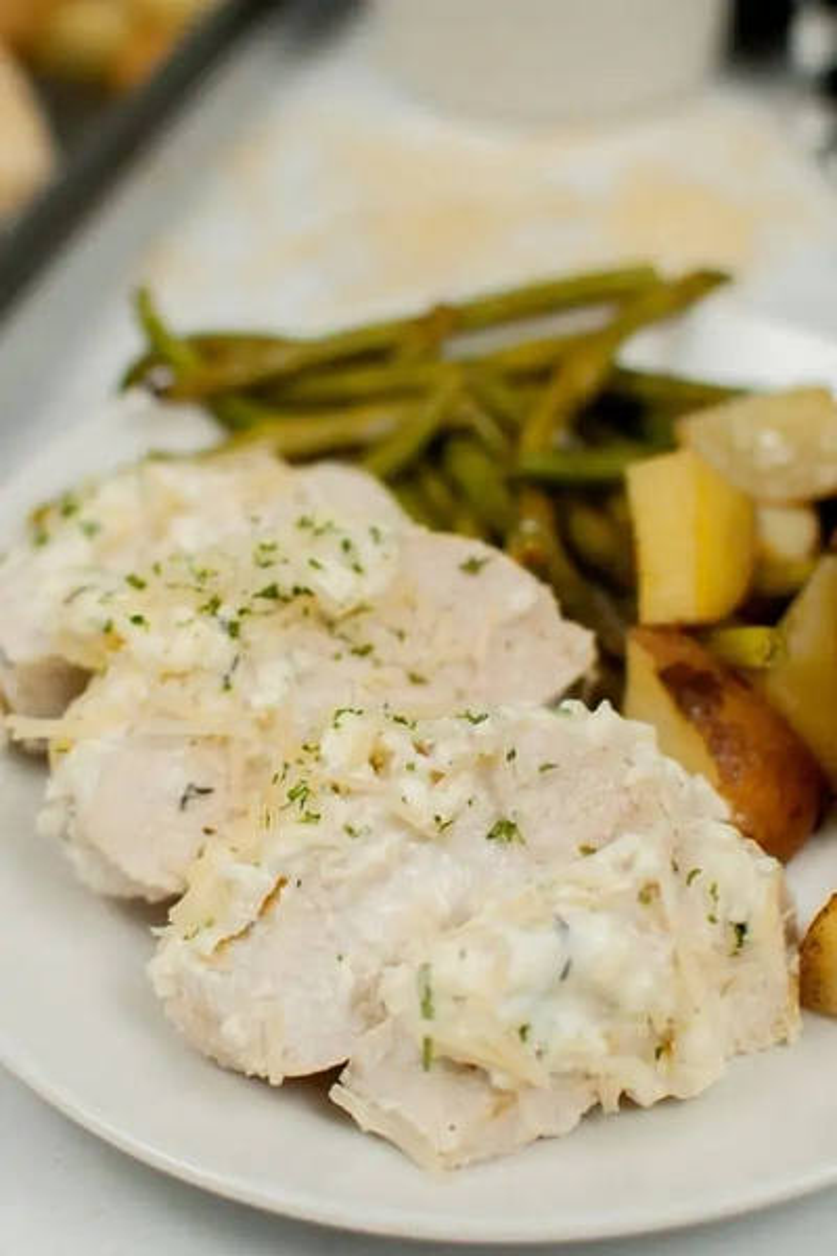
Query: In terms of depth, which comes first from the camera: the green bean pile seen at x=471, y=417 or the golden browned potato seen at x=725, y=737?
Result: The golden browned potato is closest.
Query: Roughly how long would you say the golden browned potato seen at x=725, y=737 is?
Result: around 45 millimetres
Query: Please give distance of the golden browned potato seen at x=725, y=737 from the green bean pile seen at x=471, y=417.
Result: Approximately 109 millimetres.
